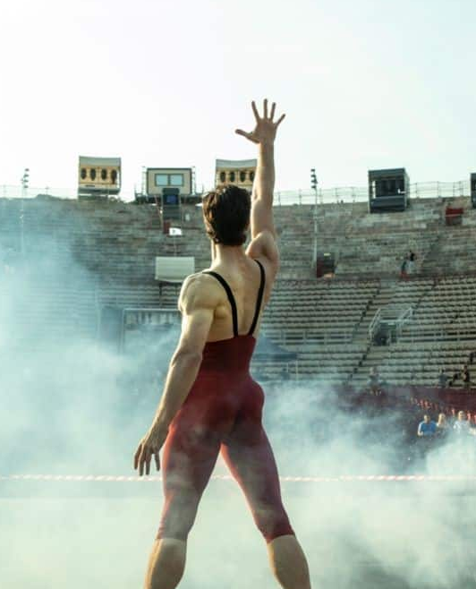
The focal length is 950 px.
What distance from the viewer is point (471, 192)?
152 ft

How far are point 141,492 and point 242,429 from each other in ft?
21.1

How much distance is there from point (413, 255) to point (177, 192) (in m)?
13.3

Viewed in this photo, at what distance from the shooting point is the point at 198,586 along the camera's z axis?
5576mm

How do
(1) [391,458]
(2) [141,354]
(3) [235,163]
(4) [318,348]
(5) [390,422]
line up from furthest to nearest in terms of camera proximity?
(3) [235,163] > (4) [318,348] > (2) [141,354] > (5) [390,422] > (1) [391,458]

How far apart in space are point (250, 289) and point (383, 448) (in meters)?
11.9

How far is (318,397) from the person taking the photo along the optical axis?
2649cm

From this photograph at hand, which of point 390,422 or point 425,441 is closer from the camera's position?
point 425,441

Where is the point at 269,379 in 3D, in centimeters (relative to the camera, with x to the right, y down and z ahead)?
(100, 268, 2989)

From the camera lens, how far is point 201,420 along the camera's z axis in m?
4.28

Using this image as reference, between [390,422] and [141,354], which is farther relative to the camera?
[141,354]

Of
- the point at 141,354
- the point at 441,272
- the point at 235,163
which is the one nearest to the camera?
the point at 141,354

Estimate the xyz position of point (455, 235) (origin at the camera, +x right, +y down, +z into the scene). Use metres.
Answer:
(10.18, -2.74, 44.53)

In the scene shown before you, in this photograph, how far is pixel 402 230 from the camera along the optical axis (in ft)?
151

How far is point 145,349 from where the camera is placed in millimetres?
28617

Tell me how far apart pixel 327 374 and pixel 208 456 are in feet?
94.1

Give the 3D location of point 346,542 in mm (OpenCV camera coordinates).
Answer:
(805, 1832, 7055)

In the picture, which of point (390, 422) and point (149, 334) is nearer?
point (390, 422)

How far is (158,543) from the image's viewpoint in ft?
13.7

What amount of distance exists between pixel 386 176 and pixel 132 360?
76.4 feet

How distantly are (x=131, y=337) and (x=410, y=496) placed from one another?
2062cm

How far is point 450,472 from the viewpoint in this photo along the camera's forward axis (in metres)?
12.7

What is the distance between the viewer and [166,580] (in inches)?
161
